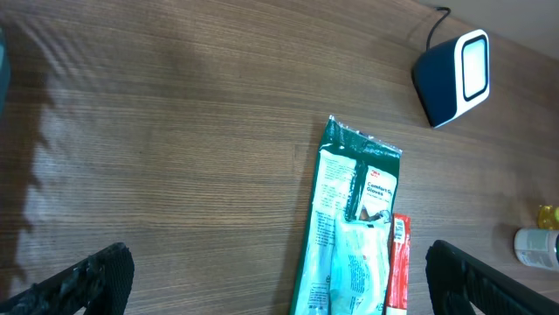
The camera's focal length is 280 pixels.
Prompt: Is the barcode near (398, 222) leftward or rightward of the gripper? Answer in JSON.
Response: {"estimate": "right"}

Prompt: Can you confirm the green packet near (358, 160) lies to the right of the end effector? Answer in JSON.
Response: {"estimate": true}

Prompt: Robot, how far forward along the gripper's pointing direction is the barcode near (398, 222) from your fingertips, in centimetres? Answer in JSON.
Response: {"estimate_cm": 24.4}

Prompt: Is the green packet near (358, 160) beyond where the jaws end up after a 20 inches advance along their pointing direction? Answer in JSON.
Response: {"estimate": false}

